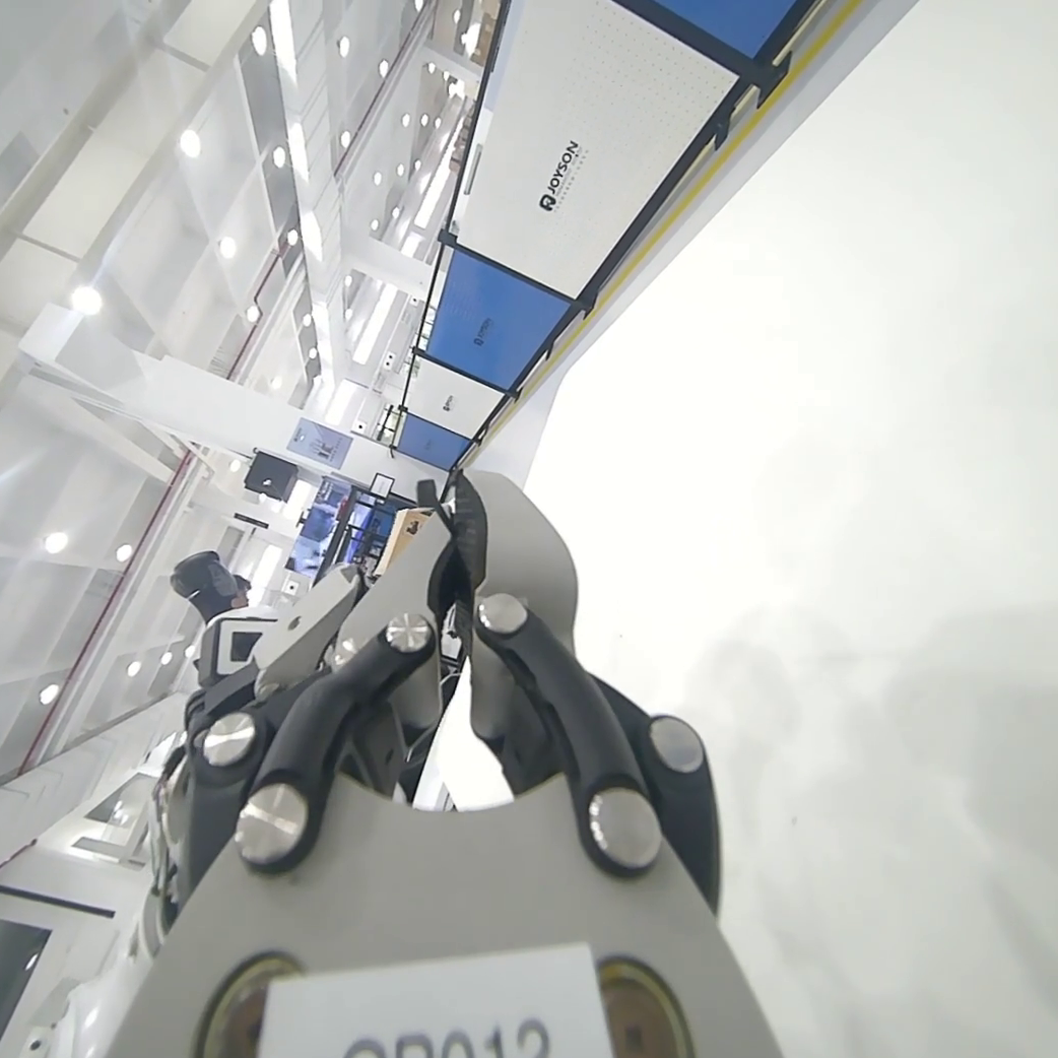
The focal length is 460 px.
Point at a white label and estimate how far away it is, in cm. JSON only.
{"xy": [526, 1010], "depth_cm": 4.4}
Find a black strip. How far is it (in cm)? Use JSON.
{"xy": [12, 891], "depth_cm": 424.1}
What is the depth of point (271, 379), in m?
5.671
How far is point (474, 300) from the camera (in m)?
3.278
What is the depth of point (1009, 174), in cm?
17.6
